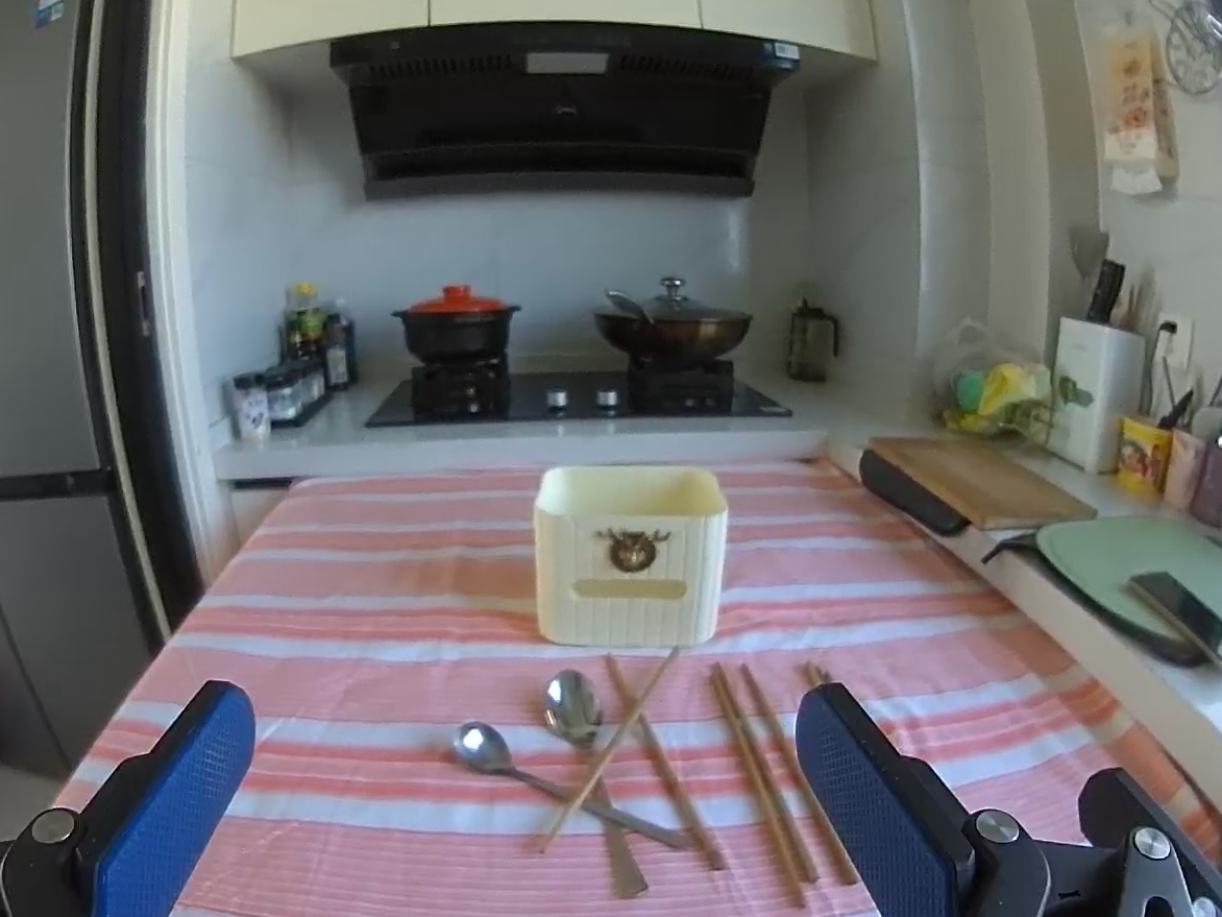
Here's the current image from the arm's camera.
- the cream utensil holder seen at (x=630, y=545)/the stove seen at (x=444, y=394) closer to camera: the cream utensil holder
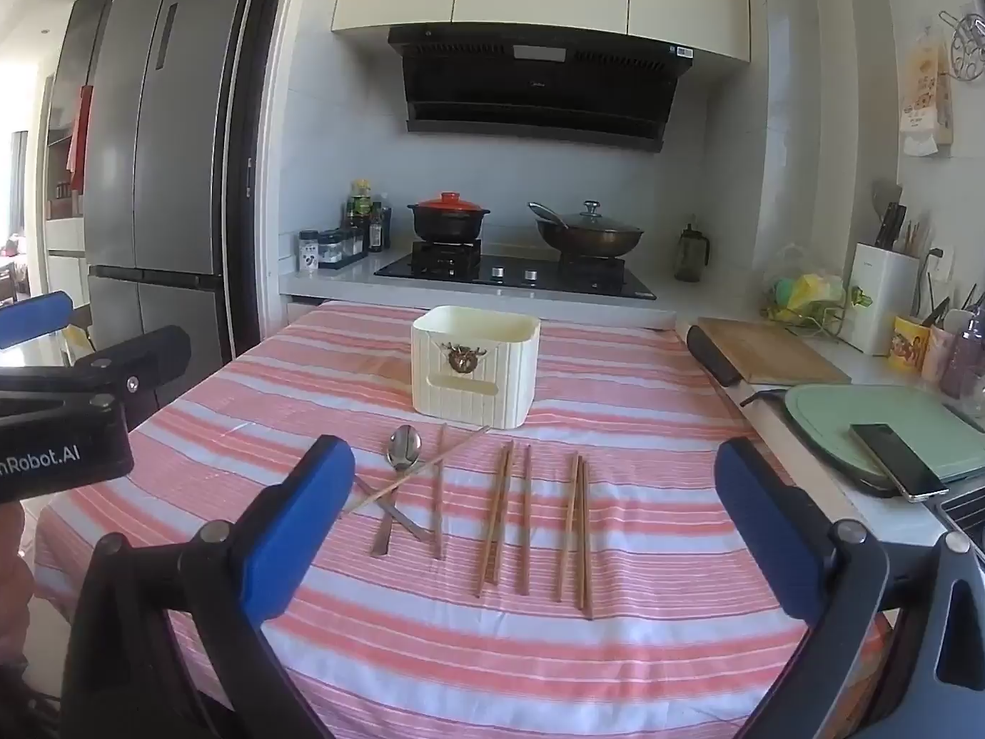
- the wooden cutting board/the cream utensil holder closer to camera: the cream utensil holder
